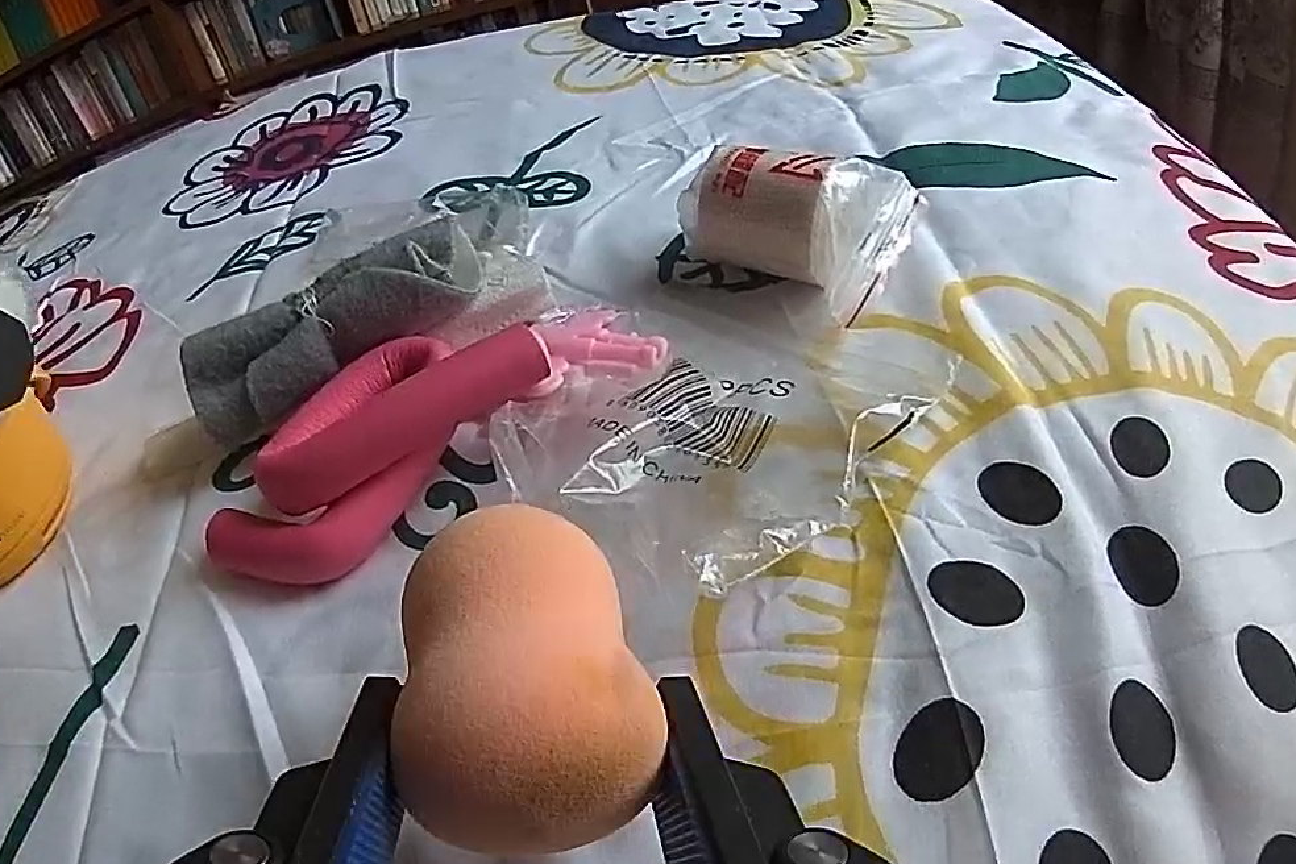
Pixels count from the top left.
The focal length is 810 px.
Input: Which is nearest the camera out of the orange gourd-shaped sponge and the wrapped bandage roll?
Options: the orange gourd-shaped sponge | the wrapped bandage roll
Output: the orange gourd-shaped sponge
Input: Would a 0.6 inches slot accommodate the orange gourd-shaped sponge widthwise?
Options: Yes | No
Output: No
